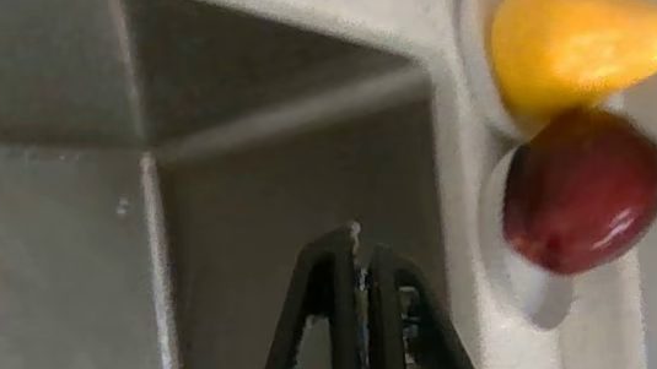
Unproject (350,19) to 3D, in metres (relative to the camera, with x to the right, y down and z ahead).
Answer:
(0.009, -0.072, 0.365)

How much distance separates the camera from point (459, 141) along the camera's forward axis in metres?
0.431

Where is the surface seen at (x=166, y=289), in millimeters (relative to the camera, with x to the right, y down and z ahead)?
(-105, 69, 505)

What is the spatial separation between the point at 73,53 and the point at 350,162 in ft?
0.553

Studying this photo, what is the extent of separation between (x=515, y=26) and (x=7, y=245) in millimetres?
302

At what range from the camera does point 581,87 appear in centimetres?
44.8

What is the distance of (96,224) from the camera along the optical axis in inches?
18.83

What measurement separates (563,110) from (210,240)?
21.8 centimetres

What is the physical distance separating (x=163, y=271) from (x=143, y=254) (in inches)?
0.71

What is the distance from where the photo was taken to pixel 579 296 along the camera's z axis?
47.5 cm

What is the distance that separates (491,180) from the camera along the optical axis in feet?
1.417

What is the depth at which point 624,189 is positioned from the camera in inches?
16.46

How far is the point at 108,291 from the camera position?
474mm

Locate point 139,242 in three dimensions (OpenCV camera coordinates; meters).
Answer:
(-0.121, 0.037, 0.500)

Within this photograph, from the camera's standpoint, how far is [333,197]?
44.7cm

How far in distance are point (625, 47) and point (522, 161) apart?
82 mm

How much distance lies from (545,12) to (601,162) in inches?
3.51

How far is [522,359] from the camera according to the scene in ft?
1.429
